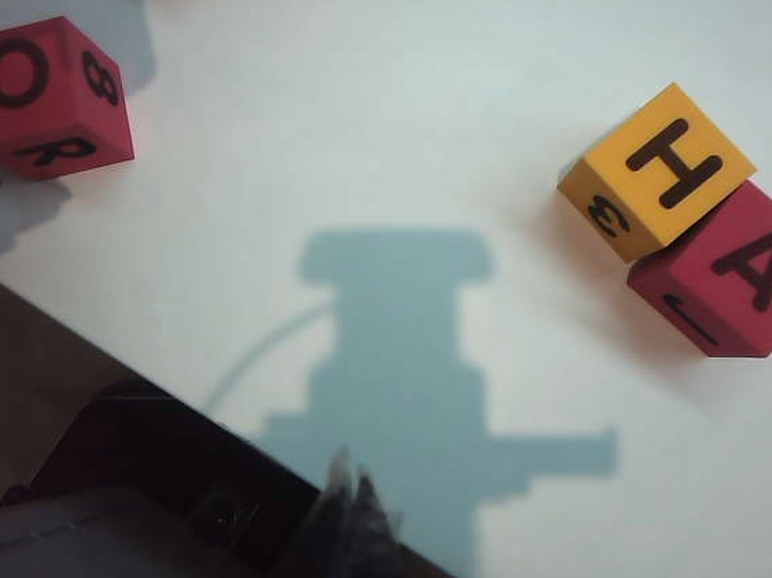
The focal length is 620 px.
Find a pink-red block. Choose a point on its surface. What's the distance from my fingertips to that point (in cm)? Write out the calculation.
Where the fingertips would meet: pixel (352, 489), depth ≈ 9.6 cm
Pink-red block: pixel (44, 104), depth ≈ 26.2 cm
Ahead = object depth − fingertip depth = 26.2 − 9.6 = 16.6 cm
Right of the fingertips ≈ -14.4 cm
Down from the fingertips ≈ -9.7 cm
Distance = √(ahead² + right² + down²) = √(16.6² + (-14.4)² + (-9.7)²) = 24.0 cm
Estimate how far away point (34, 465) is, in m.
1.026
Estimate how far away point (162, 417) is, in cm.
89.4
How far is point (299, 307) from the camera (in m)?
0.297
